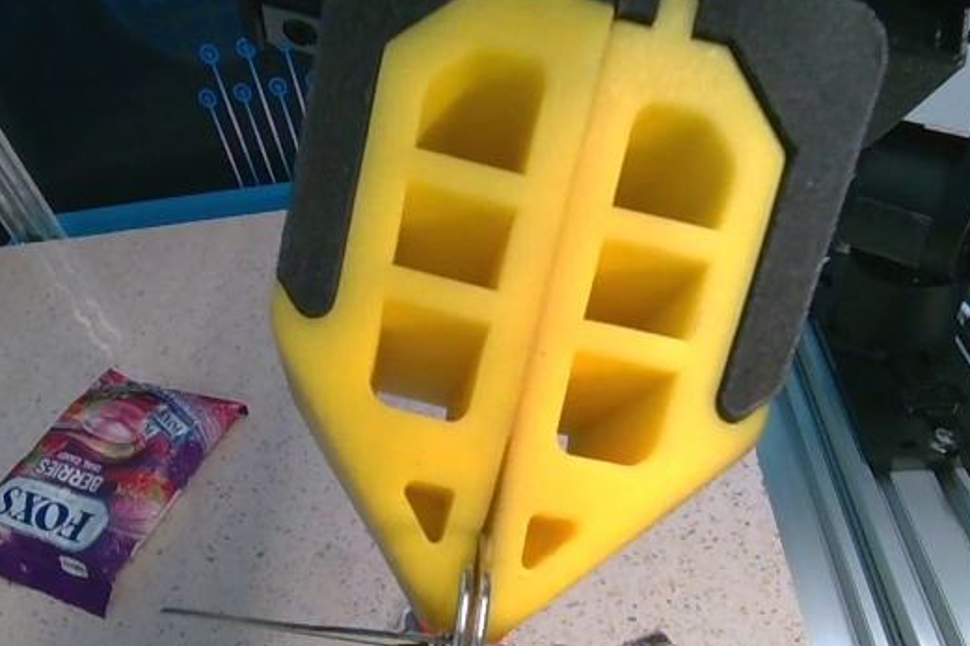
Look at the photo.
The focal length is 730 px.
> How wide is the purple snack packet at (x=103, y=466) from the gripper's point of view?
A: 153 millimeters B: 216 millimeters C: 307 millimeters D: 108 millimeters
A
